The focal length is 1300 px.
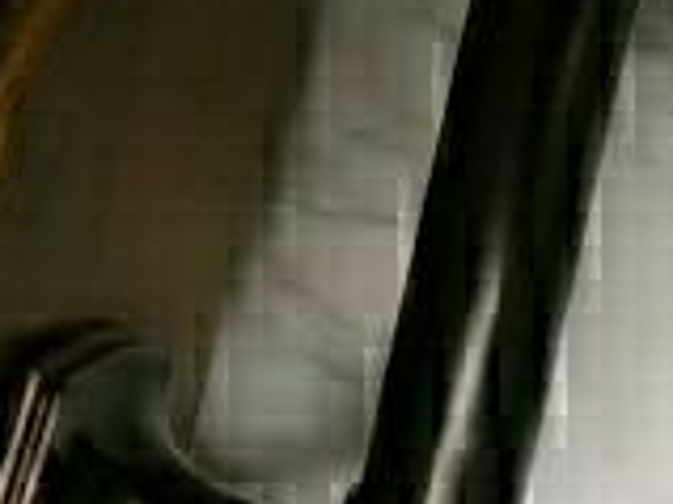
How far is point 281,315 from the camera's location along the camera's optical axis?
0.255 metres

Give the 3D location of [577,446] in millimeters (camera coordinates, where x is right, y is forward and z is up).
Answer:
(45, 241, -36)

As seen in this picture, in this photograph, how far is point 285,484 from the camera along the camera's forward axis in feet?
0.838

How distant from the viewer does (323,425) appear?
0.831 ft

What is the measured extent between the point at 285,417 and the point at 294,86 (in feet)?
0.208

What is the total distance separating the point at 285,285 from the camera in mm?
255

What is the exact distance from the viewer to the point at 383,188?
0.823 feet

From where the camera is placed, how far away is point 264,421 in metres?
0.256

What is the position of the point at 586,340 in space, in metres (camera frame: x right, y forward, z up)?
(0.046, 0.241, -0.017)

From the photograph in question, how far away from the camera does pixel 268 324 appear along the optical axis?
25.6 centimetres

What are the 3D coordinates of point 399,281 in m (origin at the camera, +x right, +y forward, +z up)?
(0.012, 0.250, -0.006)

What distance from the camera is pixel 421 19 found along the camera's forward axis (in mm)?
249

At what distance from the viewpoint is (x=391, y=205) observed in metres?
0.250
